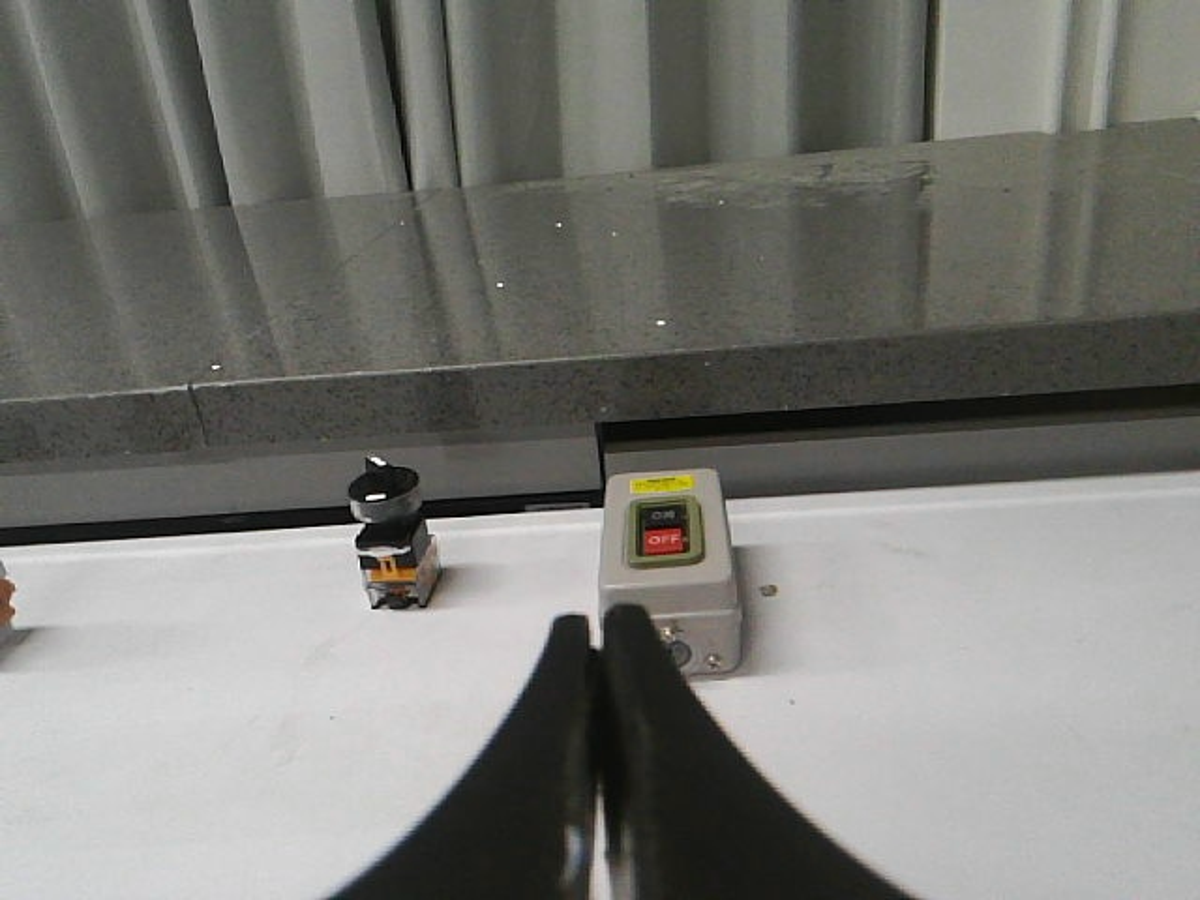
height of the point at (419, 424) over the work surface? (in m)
0.063
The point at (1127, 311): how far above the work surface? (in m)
0.095
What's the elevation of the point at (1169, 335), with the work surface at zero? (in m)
0.084
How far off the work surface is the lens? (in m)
0.263
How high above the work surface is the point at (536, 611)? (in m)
0.000
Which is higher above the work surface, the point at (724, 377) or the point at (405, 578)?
point at (724, 377)
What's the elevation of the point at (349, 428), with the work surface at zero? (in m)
0.064
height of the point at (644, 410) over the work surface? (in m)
0.062
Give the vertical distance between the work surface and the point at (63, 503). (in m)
0.021
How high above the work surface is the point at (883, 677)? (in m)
0.000
